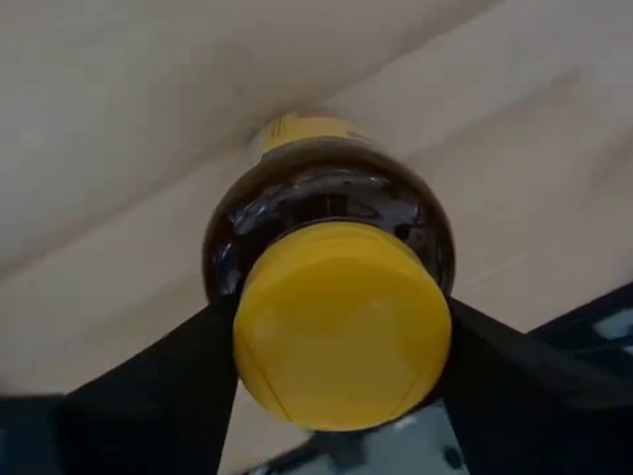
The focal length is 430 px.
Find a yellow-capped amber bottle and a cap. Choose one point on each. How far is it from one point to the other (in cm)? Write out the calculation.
Yellow-capped amber bottle: pixel (329, 244), depth ≈ 8.4 cm
Cap: pixel (343, 321), depth ≈ 8.5 cm
Gap across the image ≈ 1.5 cm
Depth gap = 8.5 − 8.4 = 0.1 cm
Total distance = √(gap across the image² + depth gap²) = √(1.5² + 0.1²) = 1.5 cm
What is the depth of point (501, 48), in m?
0.20
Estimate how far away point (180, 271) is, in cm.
23.2
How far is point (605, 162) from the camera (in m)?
0.24
